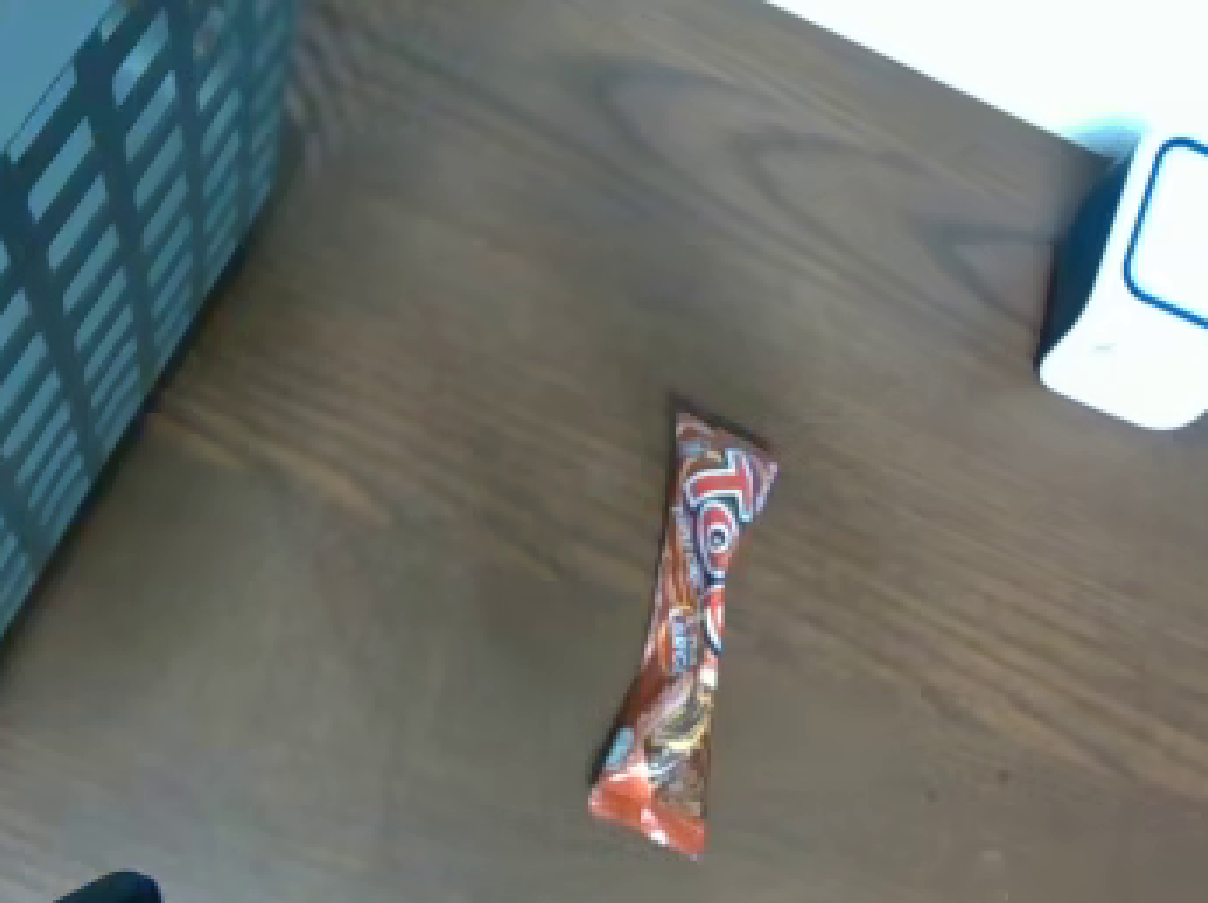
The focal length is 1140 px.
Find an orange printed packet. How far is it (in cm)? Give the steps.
Position in the image: (646, 796)
Edges: (644, 831), (735, 439)
Size in the image = sqrt((735 - 644)^2 + (831 - 439)^2) = 402 px
Real size ≈ 16.8 cm
Distance from the camera = focal length * real size / size in the image = 1140 * 16.8 / 402 = 47.6 cm
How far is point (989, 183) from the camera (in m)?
0.622
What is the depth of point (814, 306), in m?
0.564
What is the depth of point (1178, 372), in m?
0.551
